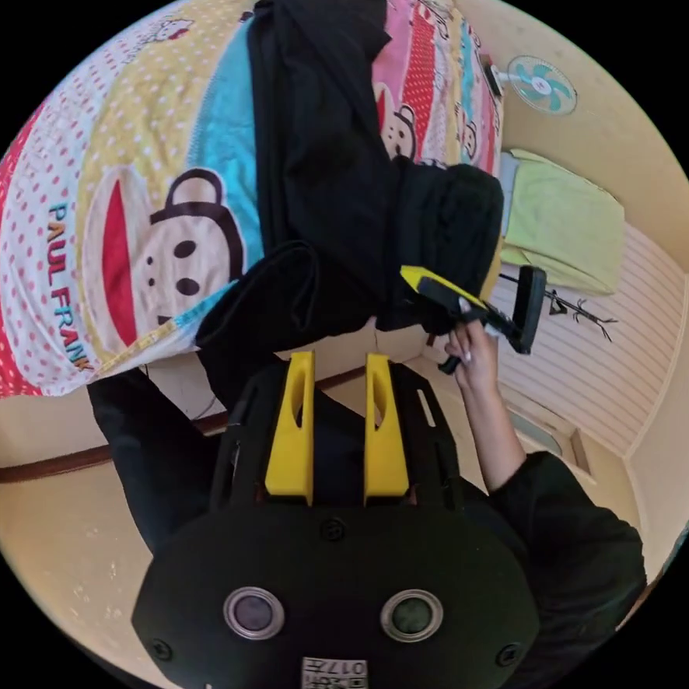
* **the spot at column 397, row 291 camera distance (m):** 0.371
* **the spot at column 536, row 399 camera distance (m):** 1.661
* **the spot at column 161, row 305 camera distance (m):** 0.168
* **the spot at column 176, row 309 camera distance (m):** 0.181
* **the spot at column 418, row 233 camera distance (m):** 0.329
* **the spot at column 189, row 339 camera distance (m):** 0.203
